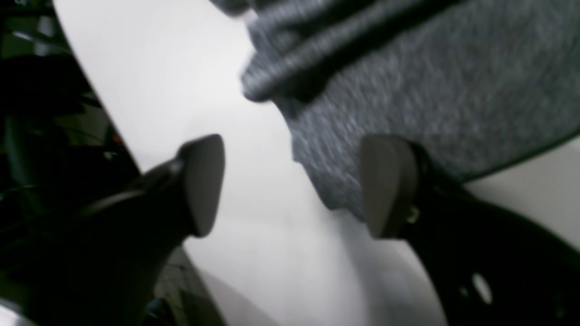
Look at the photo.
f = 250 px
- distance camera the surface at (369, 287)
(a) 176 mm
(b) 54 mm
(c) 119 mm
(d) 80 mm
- a
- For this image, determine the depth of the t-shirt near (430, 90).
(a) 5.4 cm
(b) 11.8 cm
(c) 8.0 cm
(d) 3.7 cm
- b
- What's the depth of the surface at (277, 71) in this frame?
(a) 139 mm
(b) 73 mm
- a
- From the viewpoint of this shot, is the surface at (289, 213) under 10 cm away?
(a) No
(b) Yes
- a
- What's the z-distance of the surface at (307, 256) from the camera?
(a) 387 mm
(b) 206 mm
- b
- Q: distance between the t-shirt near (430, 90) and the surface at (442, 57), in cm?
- 1.5 cm
